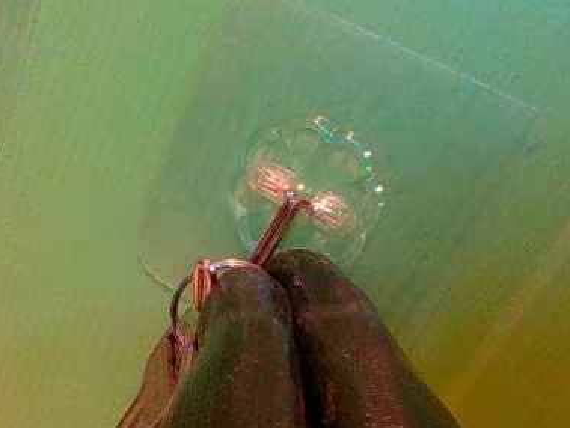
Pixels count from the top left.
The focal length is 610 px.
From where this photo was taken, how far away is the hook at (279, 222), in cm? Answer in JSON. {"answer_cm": 11.5}
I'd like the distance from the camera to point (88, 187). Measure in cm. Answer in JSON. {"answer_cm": 12.7}
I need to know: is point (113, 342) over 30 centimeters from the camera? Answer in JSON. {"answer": false}
